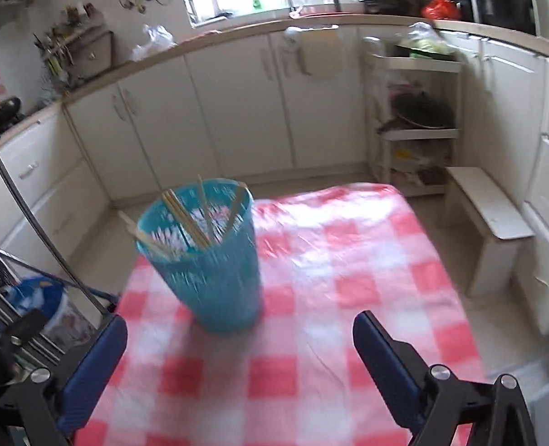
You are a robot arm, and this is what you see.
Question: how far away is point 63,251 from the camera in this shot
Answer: approx. 107.9 cm

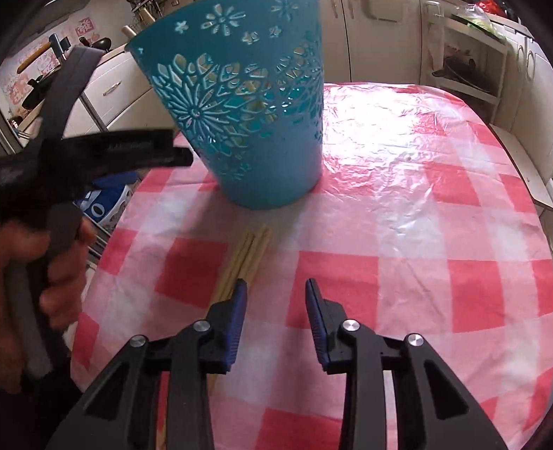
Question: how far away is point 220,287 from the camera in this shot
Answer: approx. 14.7 cm

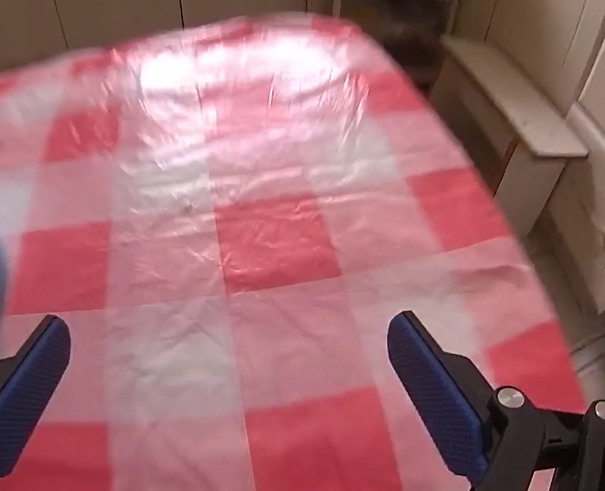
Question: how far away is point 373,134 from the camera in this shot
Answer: approx. 28.5 cm

